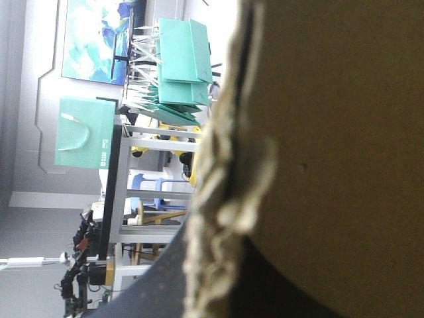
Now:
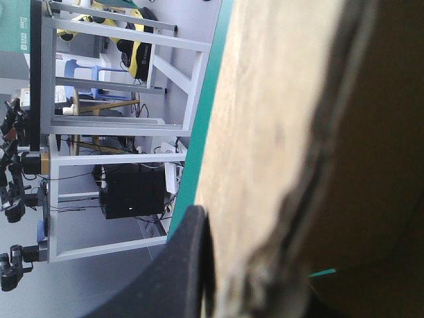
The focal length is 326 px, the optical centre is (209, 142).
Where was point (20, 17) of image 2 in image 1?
[103, 139]
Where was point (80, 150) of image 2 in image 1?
[140, 262]
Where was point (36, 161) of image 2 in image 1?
[101, 271]
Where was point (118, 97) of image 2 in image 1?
[178, 207]
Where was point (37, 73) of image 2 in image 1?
[112, 185]
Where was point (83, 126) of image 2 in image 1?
[146, 234]
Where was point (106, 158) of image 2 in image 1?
hidden
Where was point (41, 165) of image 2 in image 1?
[106, 275]
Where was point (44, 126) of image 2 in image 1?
[113, 235]
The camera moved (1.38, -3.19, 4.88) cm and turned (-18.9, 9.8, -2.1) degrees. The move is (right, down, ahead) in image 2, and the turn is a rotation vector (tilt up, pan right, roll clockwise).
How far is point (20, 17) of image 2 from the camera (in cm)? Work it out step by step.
Same point in image 1: (103, 139)
Lens distortion: small
Without the rotation = (103, 139) rotated by (18.9, -9.8, 2.1) degrees = (29, 16)
Parallax in x = 29 − 20 = 9 px, too small to triangulate
Estimated depth ≈ 200.8 cm
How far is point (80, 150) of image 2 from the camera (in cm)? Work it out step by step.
Same point in image 1: (140, 262)
Lens distortion: small
Without the rotation = (140, 262) rotated by (18.9, -9.8, 2.1) degrees = (82, 149)
Parallax in x = 82 − 80 = 2 px, too small to triangulate
Estimated depth ≈ 358.9 cm
